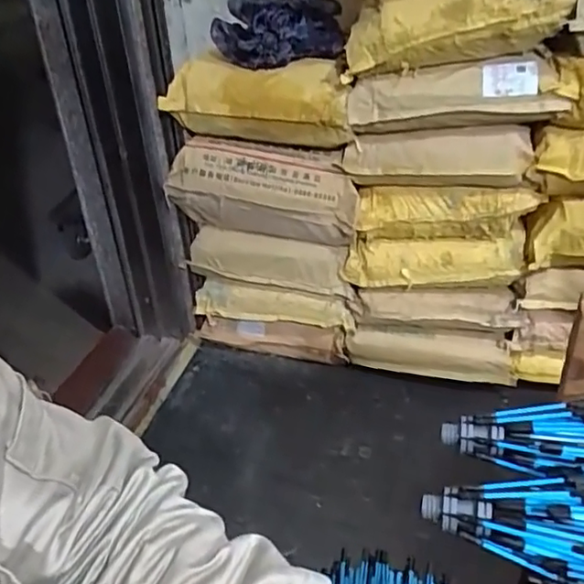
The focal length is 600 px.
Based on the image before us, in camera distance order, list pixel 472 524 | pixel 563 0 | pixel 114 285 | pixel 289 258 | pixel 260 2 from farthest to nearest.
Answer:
pixel 114 285 → pixel 289 258 → pixel 260 2 → pixel 563 0 → pixel 472 524

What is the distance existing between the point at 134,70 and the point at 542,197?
91.0 cm

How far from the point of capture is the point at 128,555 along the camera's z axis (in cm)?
30.6

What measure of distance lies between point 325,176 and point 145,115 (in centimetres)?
42.8

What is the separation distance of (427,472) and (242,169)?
784 millimetres

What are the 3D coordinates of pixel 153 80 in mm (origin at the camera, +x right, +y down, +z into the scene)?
(-303, -463, 1312)

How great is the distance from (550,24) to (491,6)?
127mm

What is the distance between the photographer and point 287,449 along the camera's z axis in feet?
4.52

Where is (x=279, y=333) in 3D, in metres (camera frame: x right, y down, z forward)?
(-0.032, 0.108, 1.559)

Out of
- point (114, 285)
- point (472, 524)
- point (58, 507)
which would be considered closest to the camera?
point (58, 507)

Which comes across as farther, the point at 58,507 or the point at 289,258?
the point at 289,258

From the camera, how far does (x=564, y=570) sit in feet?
1.02

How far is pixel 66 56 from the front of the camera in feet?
4.27

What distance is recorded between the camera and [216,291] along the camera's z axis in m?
1.53

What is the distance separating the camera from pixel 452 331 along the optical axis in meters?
1.44

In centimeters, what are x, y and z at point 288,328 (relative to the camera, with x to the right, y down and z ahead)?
(-0.8, 9.3, 154.1)

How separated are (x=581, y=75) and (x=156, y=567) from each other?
112.0 centimetres

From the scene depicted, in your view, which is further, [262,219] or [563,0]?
[262,219]

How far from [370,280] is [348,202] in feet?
0.67

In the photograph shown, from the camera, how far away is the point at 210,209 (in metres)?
1.44

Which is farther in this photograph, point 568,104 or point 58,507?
point 568,104

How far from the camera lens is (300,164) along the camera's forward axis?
4.456 feet

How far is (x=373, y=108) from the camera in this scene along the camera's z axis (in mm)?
1218
